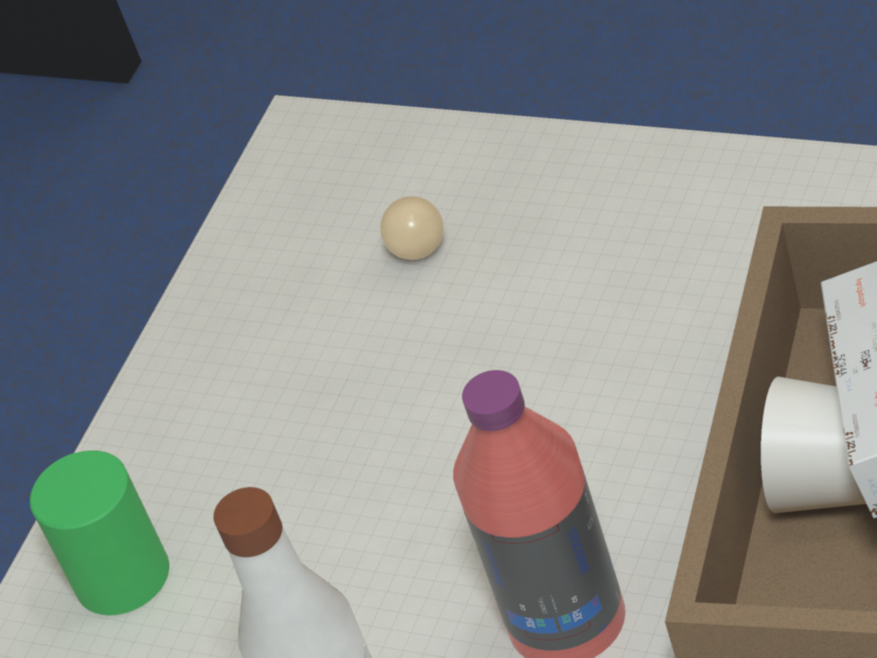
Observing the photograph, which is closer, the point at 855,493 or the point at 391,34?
the point at 855,493

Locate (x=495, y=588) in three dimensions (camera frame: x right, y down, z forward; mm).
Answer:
(31, 139, 1564)

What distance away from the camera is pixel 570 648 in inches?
62.16

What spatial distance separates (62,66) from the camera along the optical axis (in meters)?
3.166

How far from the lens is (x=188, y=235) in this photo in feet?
9.720

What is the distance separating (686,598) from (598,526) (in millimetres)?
71

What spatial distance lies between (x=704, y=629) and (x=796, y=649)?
0.047 meters

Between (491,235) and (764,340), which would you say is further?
(491,235)

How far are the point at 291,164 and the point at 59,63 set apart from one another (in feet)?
4.229

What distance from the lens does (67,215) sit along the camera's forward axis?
3029 millimetres

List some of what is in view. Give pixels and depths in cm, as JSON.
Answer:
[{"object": "bottle", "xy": [535, 526], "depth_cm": 150.6}, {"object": "cylinder", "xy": [100, 532], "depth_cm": 164.2}]

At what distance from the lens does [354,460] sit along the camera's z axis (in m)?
1.732

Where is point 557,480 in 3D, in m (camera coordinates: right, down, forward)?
(0.061, 0.078, 1.500)

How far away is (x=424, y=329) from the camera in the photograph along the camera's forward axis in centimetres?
179.3

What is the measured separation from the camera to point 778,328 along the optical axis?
167.3 centimetres

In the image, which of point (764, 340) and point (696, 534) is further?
point (764, 340)

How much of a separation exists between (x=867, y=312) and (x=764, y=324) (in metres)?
0.069

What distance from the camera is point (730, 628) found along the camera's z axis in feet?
4.888
